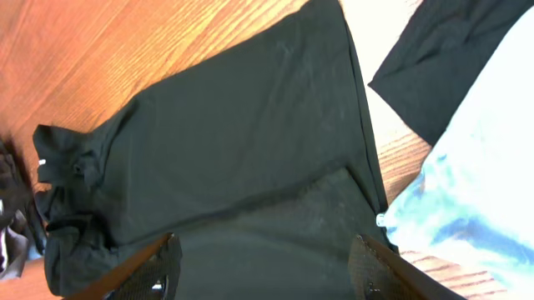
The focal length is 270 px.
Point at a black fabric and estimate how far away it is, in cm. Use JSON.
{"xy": [455, 32], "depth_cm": 19.8}
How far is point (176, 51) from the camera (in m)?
0.333
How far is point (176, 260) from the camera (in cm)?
9.5
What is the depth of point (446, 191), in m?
0.212
